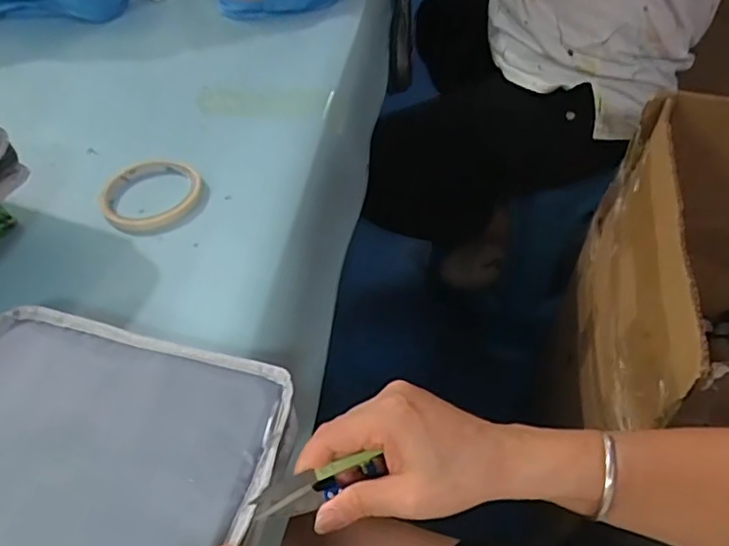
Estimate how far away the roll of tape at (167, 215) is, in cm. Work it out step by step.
Edge pixels: (100, 197), (201, 196)
Real size ≈ 9.3 cm
Apparent size = √((201 - 100)² + (197 - 196)²) = 101 px
Focal length ≈ 600 px
Distance from the camera = focal length · real size / apparent size = 600 · 9.3 / 101 = 55.2 cm
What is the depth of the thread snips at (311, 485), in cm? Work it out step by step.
Edge pixels: (253, 517), (385, 467)
Real size ≈ 8.5 cm
Apparent size = √((385 - 253)² + (517 - 467)²) = 141 px
Distance from the camera = focal length · real size / apparent size = 600 · 8.5 / 141 = 36.2 cm
